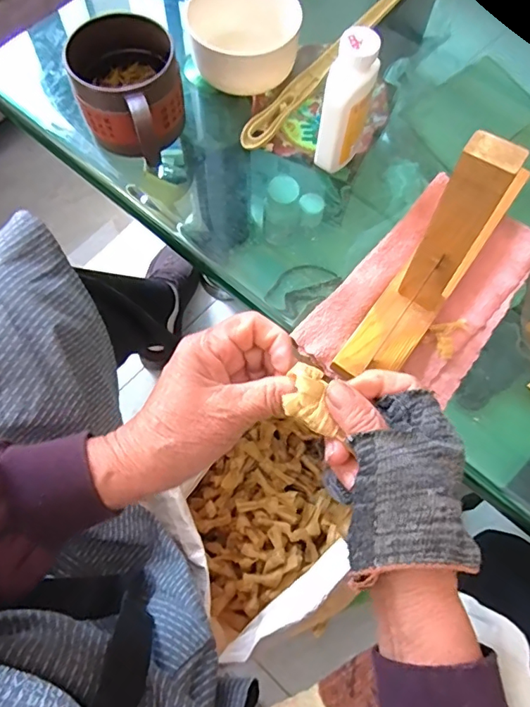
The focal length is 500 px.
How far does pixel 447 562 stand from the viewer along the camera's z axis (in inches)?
9.69

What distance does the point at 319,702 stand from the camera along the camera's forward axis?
372 millimetres

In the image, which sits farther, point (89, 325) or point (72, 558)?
point (89, 325)

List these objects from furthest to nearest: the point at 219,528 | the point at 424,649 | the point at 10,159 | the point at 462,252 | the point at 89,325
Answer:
the point at 10,159 → the point at 219,528 → the point at 89,325 → the point at 462,252 → the point at 424,649

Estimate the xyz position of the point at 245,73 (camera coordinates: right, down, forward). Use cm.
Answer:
(-1.9, -26.8, 48.2)

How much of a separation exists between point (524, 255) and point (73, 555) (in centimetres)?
48.5

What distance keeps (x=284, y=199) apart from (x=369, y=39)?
32.6cm

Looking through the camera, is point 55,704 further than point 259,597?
No

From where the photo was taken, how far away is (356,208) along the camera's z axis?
77.3cm

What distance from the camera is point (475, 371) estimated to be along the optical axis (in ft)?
2.391

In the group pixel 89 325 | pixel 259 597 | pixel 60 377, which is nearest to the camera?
pixel 60 377

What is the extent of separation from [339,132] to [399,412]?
0.265 metres

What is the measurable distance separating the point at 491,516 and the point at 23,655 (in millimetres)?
530

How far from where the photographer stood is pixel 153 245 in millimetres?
1018

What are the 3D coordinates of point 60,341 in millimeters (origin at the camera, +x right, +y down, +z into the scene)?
(-179, -11, 440)

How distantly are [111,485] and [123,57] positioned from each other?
41.1cm

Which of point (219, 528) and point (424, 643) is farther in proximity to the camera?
point (219, 528)

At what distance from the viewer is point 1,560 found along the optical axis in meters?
0.250

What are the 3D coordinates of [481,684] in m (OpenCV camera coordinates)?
(0.101, 0.155, 0.234)

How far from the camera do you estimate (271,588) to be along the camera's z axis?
2.086 ft

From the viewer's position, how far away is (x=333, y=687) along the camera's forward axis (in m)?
0.386

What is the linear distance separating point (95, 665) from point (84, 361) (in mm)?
253

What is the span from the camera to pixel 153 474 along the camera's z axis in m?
0.274
